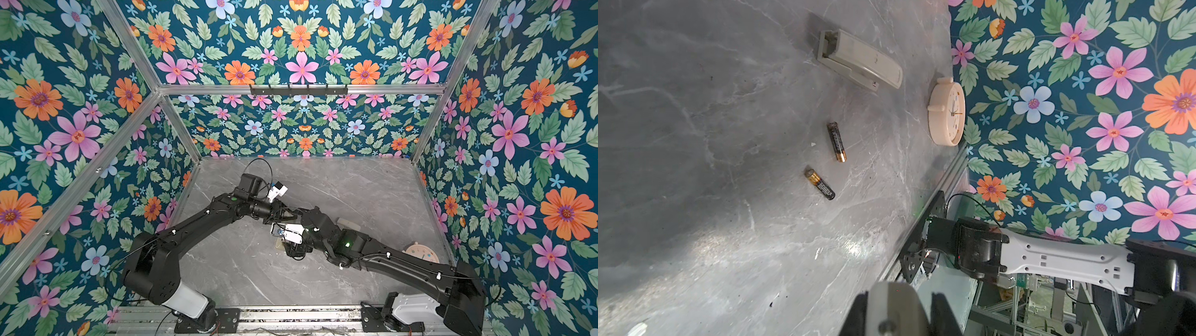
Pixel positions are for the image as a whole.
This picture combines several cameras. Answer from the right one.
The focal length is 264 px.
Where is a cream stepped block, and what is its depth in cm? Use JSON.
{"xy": [859, 58], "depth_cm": 27.3}
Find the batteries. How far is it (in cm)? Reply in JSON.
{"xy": [836, 141], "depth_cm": 29.7}
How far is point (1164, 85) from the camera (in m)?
0.508
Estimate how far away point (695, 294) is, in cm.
19.1
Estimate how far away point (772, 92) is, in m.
0.230
